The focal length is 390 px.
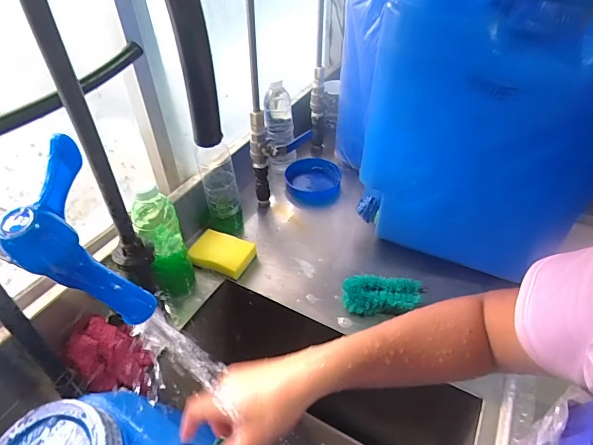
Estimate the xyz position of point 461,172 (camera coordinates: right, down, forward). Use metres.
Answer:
(0.224, -0.068, 0.526)

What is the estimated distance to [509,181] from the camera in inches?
20.21

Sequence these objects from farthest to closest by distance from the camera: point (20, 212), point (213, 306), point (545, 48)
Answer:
point (213, 306) > point (545, 48) > point (20, 212)

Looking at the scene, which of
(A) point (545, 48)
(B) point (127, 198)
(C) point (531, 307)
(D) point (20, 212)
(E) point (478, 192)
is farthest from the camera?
(B) point (127, 198)

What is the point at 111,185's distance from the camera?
44.3cm

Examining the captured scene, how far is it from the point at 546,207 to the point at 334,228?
366 millimetres

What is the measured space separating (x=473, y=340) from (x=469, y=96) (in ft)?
0.946

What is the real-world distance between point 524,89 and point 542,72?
2.4 cm

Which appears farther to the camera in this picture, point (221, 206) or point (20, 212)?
point (221, 206)

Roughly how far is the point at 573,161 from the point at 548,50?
140 millimetres

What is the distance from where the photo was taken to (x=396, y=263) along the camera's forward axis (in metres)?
0.673

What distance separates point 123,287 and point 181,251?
378 mm

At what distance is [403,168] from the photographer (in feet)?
1.902

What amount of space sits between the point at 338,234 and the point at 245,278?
210mm

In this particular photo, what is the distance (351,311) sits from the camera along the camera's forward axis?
603 millimetres

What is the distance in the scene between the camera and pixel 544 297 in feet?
1.058

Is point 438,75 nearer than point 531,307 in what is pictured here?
No

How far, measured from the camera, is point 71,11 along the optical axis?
1.859 ft

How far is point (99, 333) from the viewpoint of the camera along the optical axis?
53.2 centimetres

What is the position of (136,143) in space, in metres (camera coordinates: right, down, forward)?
(-0.297, -0.147, 0.718)

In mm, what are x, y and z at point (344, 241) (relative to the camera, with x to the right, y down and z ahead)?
(92, 37, 750)

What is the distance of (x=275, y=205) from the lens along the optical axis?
0.810 m

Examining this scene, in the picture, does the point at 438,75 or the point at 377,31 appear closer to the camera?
the point at 438,75
